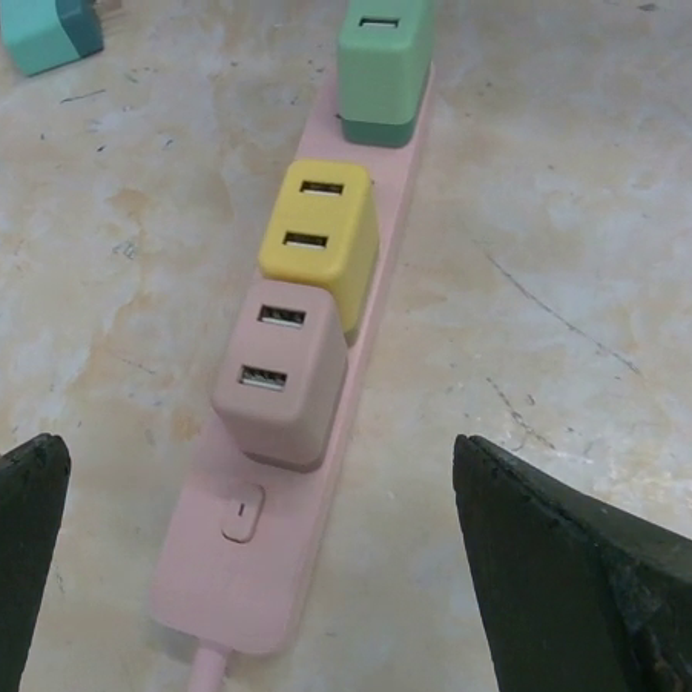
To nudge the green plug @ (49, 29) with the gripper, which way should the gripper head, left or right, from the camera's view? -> left
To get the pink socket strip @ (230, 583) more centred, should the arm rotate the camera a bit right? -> no
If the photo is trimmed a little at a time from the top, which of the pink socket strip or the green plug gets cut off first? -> the green plug
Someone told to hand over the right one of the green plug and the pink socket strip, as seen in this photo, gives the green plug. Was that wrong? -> yes
